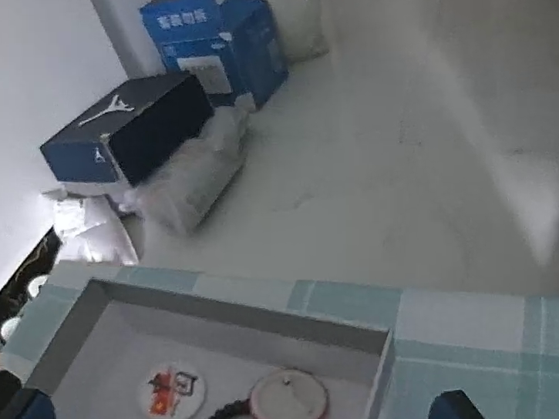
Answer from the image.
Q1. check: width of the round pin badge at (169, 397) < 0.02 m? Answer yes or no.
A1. No.

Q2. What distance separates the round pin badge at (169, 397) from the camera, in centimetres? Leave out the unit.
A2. 27.0

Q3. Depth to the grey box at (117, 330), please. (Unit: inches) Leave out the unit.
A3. 11.8

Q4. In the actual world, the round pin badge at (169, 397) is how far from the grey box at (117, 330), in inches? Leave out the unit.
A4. 2.3

